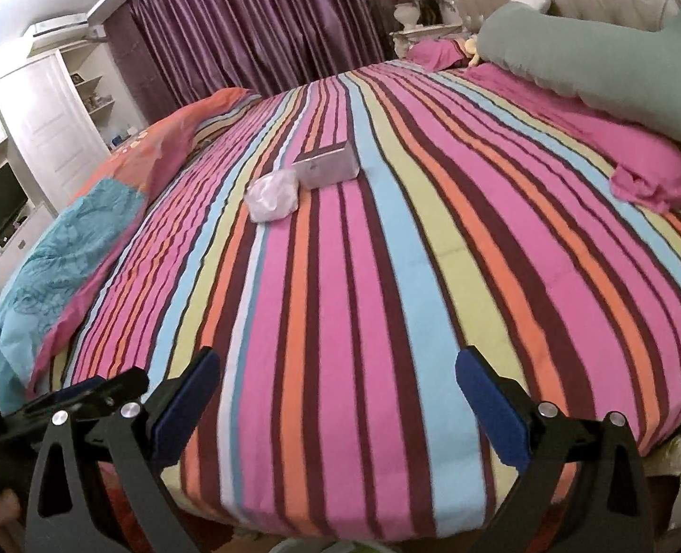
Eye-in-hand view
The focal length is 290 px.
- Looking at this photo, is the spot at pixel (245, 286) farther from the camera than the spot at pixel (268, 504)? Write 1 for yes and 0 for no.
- 1
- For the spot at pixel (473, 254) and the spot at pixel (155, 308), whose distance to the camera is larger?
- The spot at pixel (155, 308)
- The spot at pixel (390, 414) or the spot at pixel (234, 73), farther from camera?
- The spot at pixel (234, 73)
